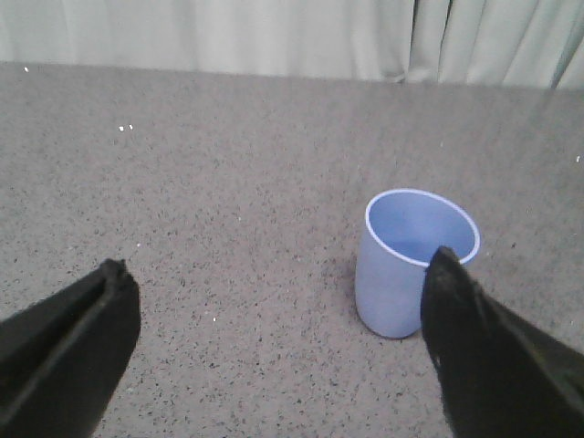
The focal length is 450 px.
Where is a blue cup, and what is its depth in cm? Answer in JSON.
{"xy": [411, 223], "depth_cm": 35.7}
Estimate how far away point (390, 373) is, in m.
0.34
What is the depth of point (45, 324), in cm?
7.1
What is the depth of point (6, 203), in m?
0.44
